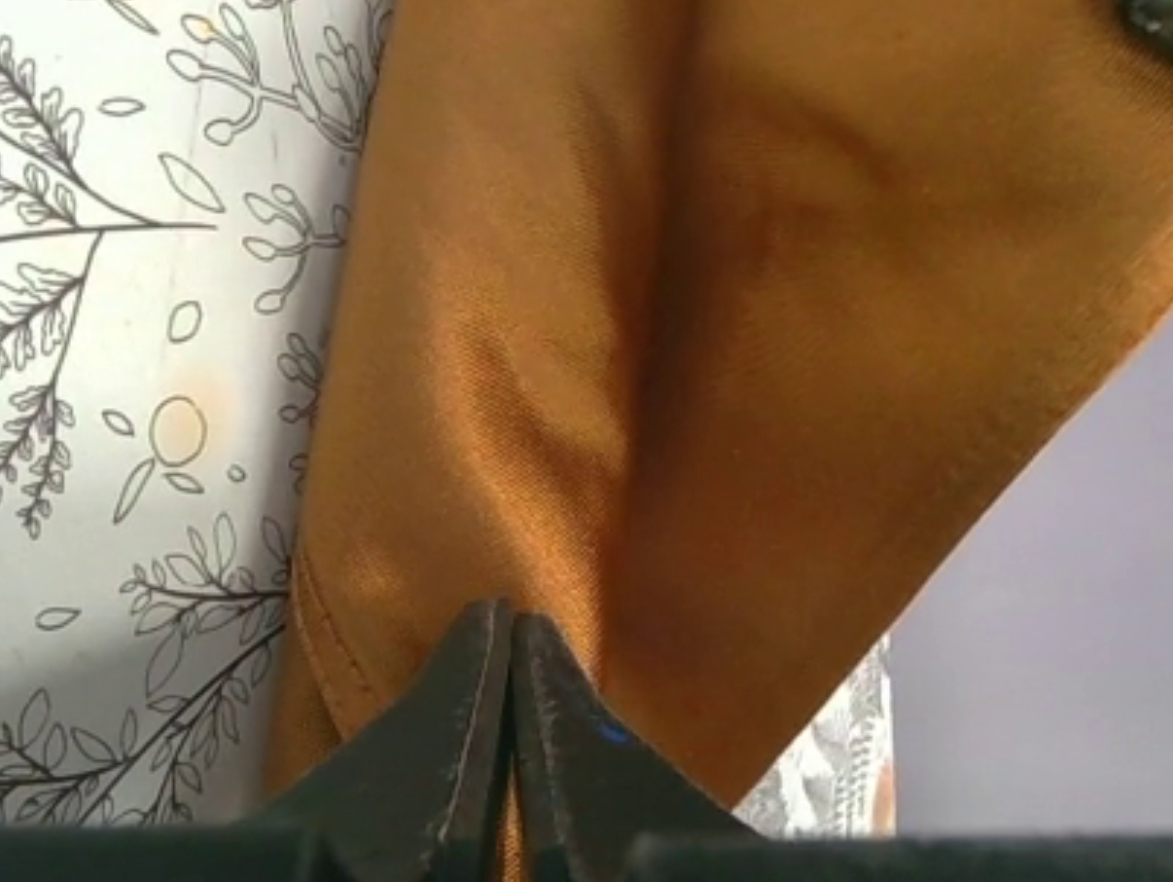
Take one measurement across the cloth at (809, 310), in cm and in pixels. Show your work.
Physical size ≈ 9.8 cm
Edge pixels: (353, 231), (1115, 364)
Size in pixels = √((1115 - 353)² + (364 - 231)²) = 774 px
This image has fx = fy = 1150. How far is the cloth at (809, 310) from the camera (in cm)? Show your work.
Depth = focal length × physical size / size in pixels = 1150 × 9.8 / 774 = 14.6 cm
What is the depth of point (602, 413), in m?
0.162
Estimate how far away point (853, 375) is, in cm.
14.6
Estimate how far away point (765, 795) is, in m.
0.370
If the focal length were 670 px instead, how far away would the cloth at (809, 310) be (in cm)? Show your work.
Depth = focal length × physical size / size in pixels = 670 × 9.8 / 774 = 8.5 cm
